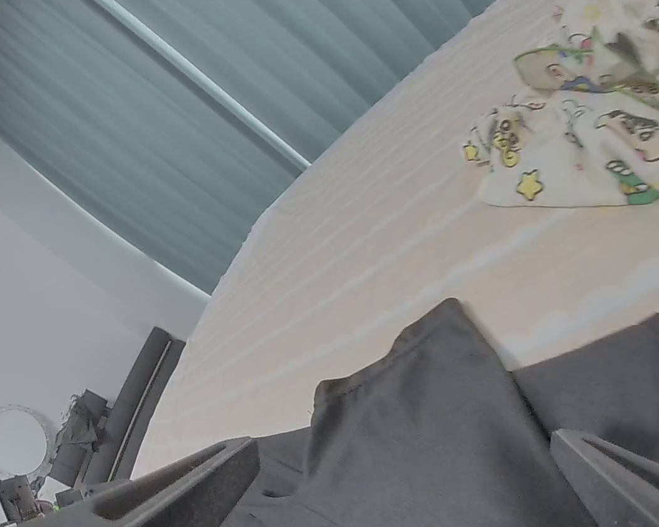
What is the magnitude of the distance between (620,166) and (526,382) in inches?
5.31

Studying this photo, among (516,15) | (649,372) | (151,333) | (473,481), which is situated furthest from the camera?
(151,333)

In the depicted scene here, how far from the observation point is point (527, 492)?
97 mm

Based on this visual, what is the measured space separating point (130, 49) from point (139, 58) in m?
0.068

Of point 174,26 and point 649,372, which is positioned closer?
point 649,372

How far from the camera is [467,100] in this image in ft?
1.388

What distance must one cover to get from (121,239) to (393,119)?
7.962ft

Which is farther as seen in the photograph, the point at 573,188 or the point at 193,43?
the point at 193,43

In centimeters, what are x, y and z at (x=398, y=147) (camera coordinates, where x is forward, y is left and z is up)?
(53.8, -11.4, 20.2)

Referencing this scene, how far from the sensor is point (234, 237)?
2169 mm

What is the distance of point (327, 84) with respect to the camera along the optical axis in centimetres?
139.3

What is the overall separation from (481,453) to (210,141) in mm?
1888

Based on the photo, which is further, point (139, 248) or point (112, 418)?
point (139, 248)

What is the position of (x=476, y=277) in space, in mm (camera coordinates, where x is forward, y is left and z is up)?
(213, -103, -9)

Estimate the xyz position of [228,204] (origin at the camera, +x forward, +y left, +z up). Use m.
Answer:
(1.981, 0.621, 0.356)

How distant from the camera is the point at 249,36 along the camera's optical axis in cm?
130.5

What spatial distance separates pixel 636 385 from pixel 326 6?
1552 mm

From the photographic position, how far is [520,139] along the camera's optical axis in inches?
8.50

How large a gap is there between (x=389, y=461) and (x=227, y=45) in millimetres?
1704

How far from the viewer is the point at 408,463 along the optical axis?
0.501 ft

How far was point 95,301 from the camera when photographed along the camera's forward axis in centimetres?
225.0

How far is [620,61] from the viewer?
0.429ft

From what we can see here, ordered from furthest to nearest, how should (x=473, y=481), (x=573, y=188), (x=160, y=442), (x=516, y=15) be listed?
1. (x=160, y=442)
2. (x=516, y=15)
3. (x=573, y=188)
4. (x=473, y=481)
